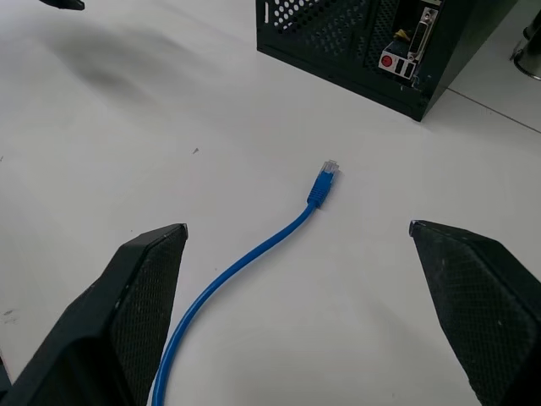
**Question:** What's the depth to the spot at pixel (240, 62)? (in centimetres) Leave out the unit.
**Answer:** 33.6

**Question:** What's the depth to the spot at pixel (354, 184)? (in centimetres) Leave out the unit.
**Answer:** 23.8

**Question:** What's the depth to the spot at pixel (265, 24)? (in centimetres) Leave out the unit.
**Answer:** 32.8

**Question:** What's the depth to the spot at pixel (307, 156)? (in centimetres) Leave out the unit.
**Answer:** 25.8

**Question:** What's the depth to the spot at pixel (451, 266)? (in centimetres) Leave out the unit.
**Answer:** 8.1

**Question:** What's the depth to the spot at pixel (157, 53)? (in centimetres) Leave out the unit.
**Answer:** 33.8

